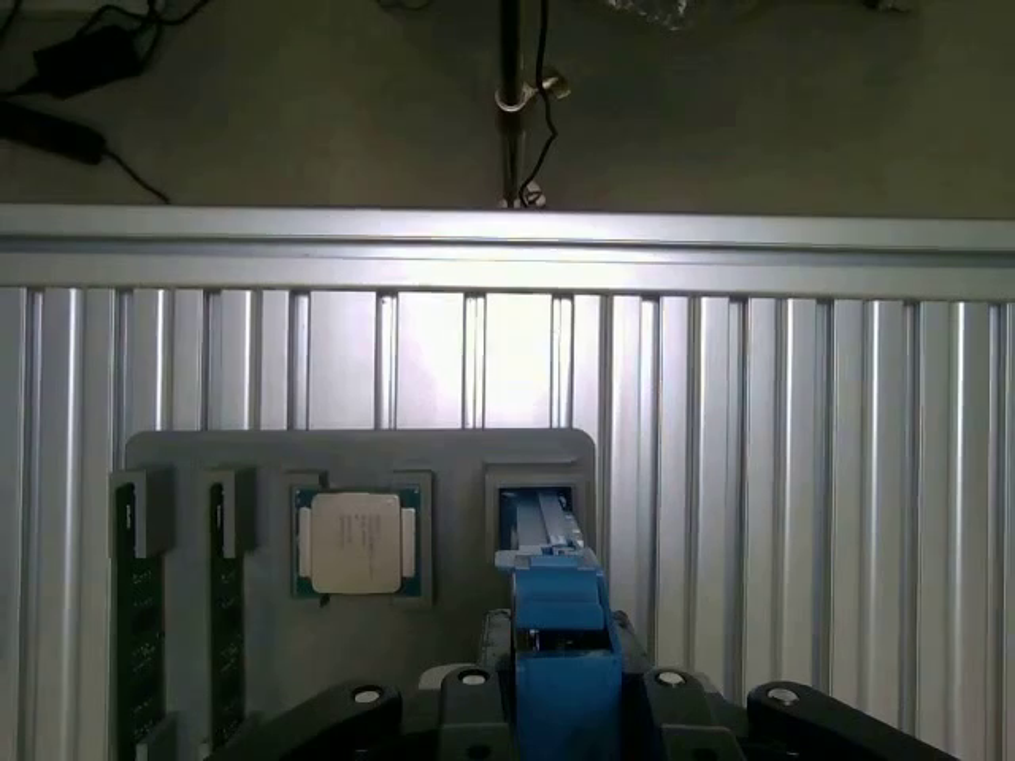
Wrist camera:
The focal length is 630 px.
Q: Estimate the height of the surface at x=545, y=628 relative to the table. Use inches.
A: 6.7 inches.
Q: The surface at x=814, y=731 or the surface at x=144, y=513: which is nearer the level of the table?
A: The surface at x=144, y=513.
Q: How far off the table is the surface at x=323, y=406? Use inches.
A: 0.0 inches.
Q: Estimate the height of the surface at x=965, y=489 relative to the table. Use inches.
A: 0.0 inches.
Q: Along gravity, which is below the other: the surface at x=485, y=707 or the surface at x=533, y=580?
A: The surface at x=533, y=580.
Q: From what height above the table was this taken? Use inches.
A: 11.0 inches.
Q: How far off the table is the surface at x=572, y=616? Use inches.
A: 6.6 inches.
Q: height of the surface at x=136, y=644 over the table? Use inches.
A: 0.8 inches.
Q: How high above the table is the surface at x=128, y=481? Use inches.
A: 1.2 inches.
